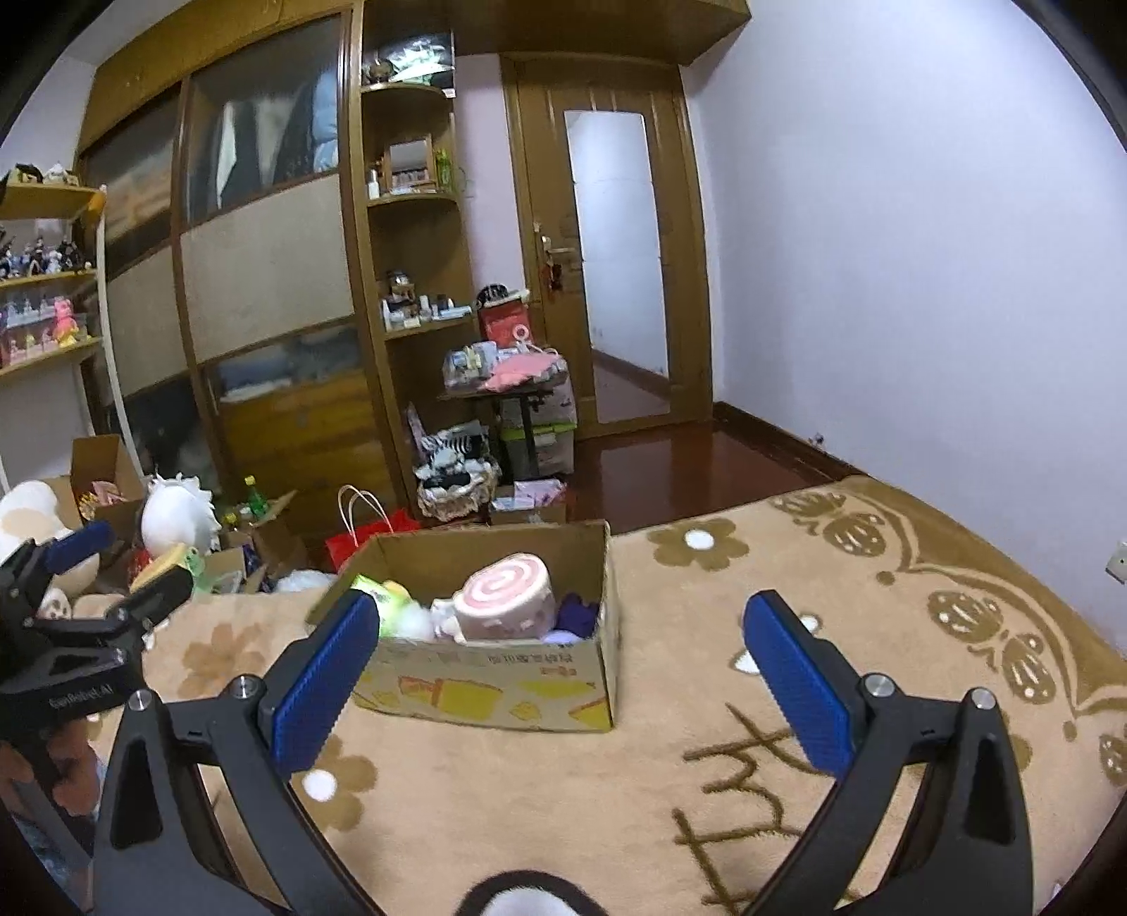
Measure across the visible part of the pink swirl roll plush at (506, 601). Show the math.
Physical size ~ 7.4 cm
Edges: (454, 614), (552, 590)
Size in pixels = sqrt((552 - 454)**2 + (614 - 590)**2) = 101 px
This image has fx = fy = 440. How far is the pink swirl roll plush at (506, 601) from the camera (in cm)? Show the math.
Distance = focal length * physical size / size in pixels = 440 * 7.4 / 101 = 32.2 cm
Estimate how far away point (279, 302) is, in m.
1.082
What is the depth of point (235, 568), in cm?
81.3
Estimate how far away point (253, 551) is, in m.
0.903
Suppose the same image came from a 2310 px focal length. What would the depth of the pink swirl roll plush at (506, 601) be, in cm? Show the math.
Distance = focal length * physical size / size in pixels = 2310 * 7.4 / 101 = 169.2 cm
